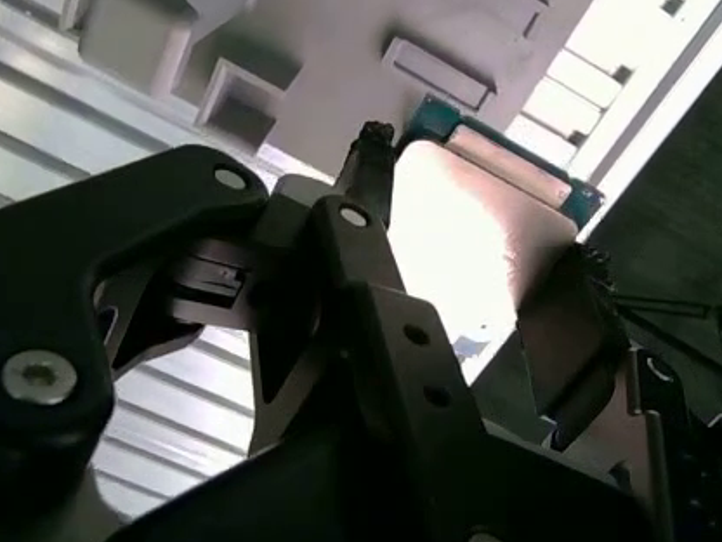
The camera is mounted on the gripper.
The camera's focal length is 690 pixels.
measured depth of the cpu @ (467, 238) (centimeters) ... 14
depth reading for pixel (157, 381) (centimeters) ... 49
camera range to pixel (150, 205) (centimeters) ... 9
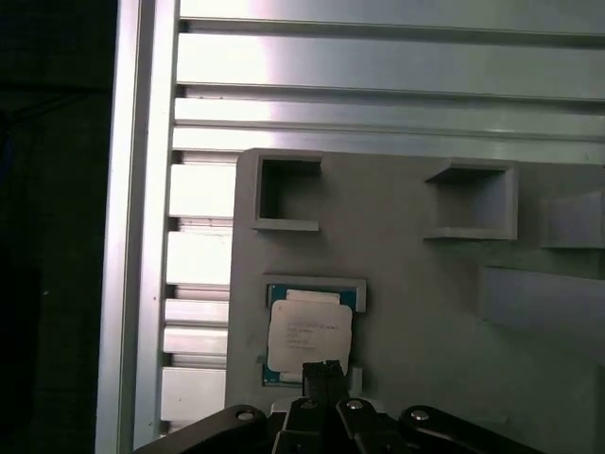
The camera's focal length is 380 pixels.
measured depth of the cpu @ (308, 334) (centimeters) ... 20
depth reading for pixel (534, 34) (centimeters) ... 22
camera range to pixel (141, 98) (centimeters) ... 22
